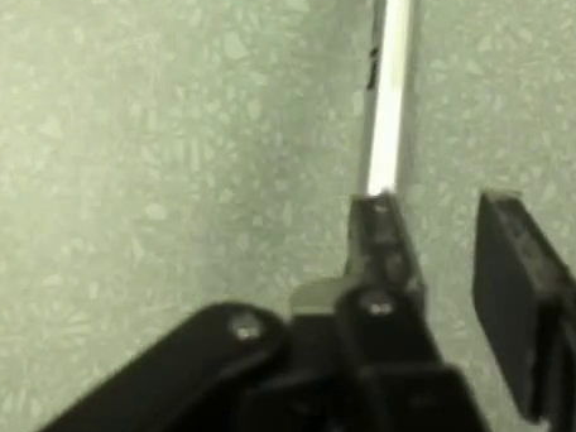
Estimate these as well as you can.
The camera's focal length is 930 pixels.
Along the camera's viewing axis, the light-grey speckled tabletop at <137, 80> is 25 centimetres out.
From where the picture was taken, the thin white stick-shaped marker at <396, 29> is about 25 centimetres away.
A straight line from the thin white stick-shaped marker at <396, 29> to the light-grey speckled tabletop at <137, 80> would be 7 centimetres long.
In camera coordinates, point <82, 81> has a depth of 25 centimetres.
